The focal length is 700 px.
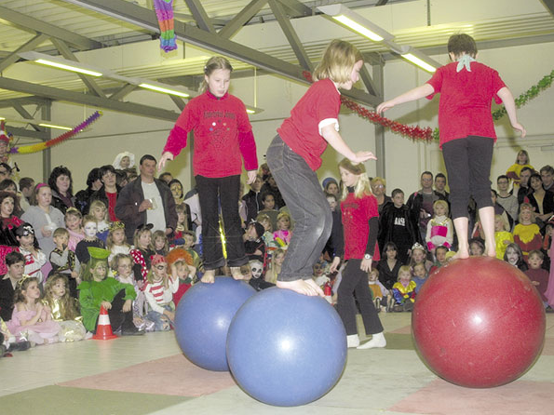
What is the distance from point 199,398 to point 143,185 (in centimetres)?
582

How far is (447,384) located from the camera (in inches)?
198

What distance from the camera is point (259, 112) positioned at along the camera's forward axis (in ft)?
59.5

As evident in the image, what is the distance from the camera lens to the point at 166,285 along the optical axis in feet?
31.3

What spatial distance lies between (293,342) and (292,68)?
11227 millimetres

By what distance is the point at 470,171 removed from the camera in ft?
18.3

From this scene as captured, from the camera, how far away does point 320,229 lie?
4713 millimetres

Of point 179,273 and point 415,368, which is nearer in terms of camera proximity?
point 415,368

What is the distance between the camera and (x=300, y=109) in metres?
4.85

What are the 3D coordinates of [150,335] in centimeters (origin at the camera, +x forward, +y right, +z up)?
(878, -159, -161)

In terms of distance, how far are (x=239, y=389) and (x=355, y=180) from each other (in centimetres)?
274

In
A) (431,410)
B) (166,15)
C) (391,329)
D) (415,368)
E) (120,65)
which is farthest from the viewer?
(120,65)

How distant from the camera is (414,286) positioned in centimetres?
1125

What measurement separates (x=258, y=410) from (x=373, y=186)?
856 cm

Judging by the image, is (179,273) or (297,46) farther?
(297,46)

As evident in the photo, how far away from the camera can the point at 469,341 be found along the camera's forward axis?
15.2 feet

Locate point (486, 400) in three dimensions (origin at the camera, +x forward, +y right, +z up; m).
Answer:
(4.55, 1.35, -1.25)

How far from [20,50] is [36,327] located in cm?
1003

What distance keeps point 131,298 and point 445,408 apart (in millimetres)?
5567

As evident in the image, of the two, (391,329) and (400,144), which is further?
(400,144)

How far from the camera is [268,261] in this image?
11413 mm

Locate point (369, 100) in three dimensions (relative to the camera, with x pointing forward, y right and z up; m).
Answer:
(17.26, 2.27, 2.64)

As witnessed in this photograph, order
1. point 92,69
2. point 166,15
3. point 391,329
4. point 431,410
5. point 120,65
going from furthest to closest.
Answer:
point 120,65
point 92,69
point 166,15
point 391,329
point 431,410
